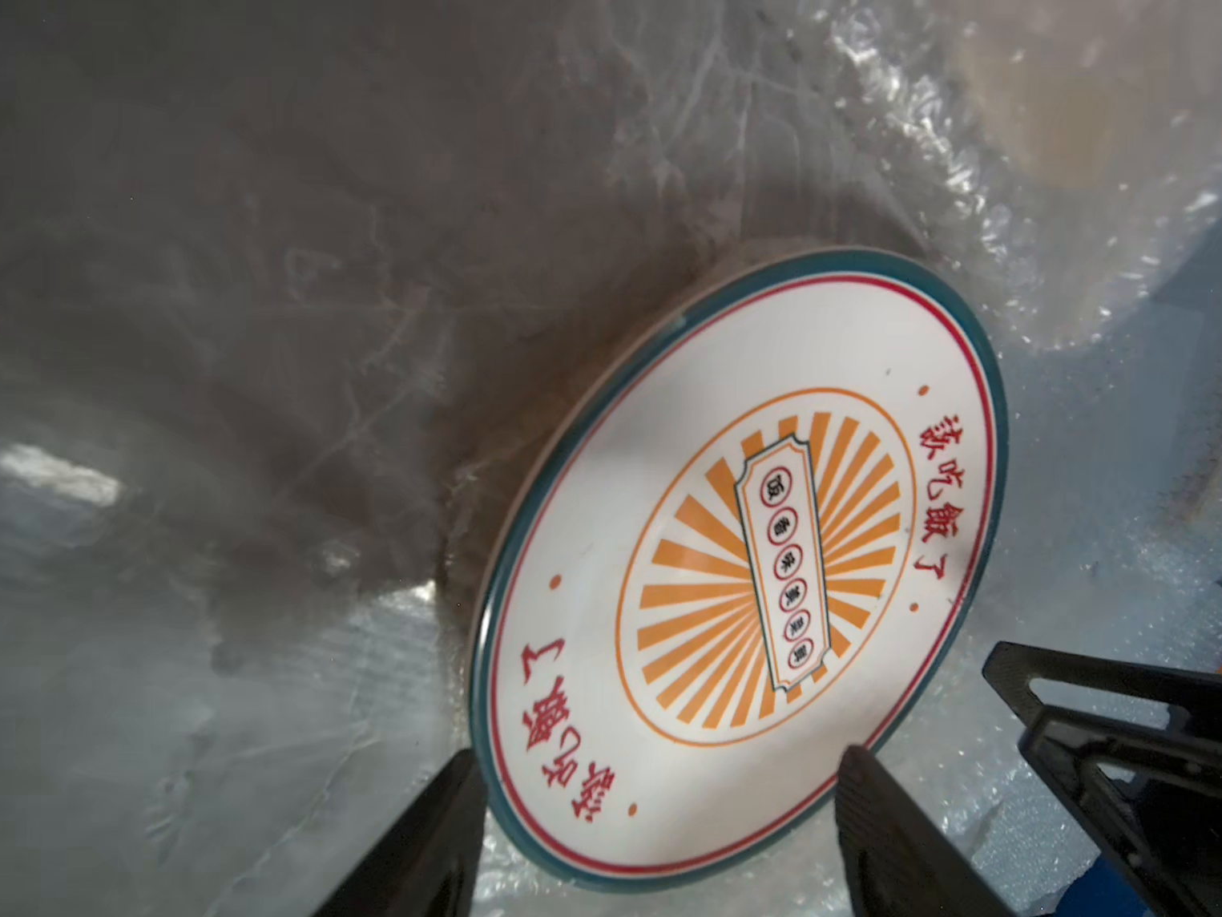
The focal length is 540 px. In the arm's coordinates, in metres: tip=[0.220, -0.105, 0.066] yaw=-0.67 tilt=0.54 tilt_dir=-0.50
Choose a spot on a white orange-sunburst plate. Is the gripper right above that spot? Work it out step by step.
White orange-sunburst plate: pixel (738, 563)
Spot straight below the gripper: (579, 643)
Gap right in the picture: about 0.050 m
Gap up in the picture: about 0.004 m
Picture right, in the arm's axes = (cos(yaw), sin(yaw)) = (cos(-0.67), sin(-0.67)) = (0.784, -0.621)
Picture up, in the arm's axes = (-sin(yaw), cos(yaw)) = (0.621, 0.784)
Move = gap right * picture right + gap up * picture up = 0.050 * (0.784, -0.621) + 0.004 * (0.621, 0.784) = (0.042, -0.028) m
New position = tip + move = (0.220, -0.105) + (0.042, -0.028) = (0.262, -0.133) m
Length of the move = sqrt(0.042^2 + (-0.028)^2) = 0.050 m
Lined up (within 0.02 m)? 0.050 >= 0.02, so no
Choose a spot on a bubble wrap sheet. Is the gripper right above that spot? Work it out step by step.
Bubble wrap sheet: pixel (300, 242)
Spot straight below the gripper: (579, 643)
Gap right in the picture: about -0.038 m
Gap up in the picture: about 0.082 m
Picture right, in the arm's axes = (cos(yaw), sin(yaw)) = (cos(-0.67), sin(-0.67)) = (0.784, -0.621)
Picture up, in the arm's axes = (-sin(yaw), cos(yaw)) = (0.621, 0.784)
Move = gap right * picture right + gap up * picture up = -0.038 * (0.784, -0.621) + 0.082 * (0.621, 0.784) = (0.021, 0.088) m
New position = tip + move = (0.220, -0.105) + (0.021, 0.088) = (0.241, -0.017) m
Length of the move = sqrt(0.021^2 + 0.088^2) = 0.090 m
Lined up (within 0.02 m)? 0.090 >= 0.02, so no
